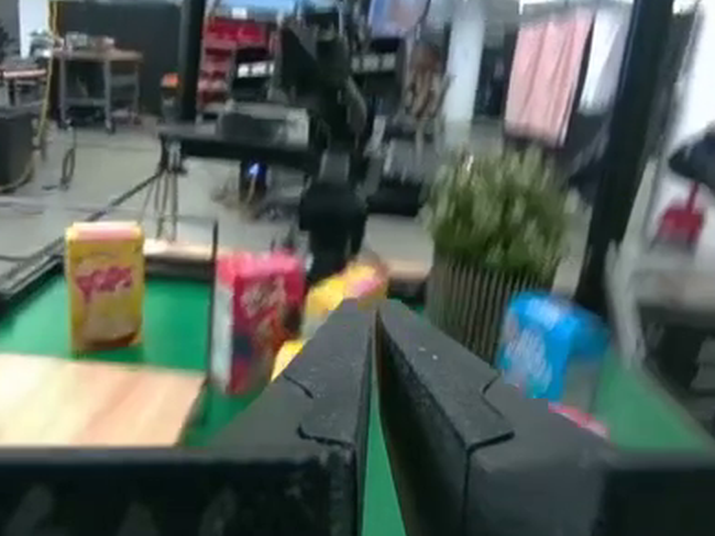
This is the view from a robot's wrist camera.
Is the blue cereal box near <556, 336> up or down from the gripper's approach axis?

Down

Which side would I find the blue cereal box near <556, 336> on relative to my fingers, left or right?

Right

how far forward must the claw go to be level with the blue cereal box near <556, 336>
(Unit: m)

0.306 metres

